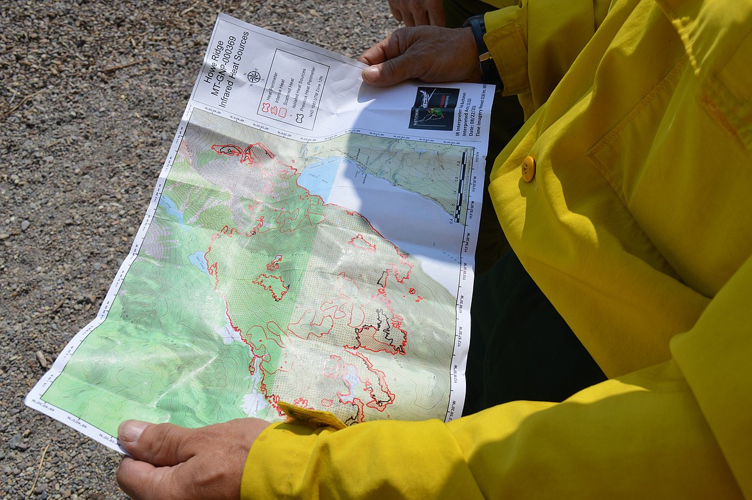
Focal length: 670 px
The camera sees the topographic map at (292, 251) at a depth of 0.642 metres.
In camera coordinates, the watch has a depth of 0.723 metres.
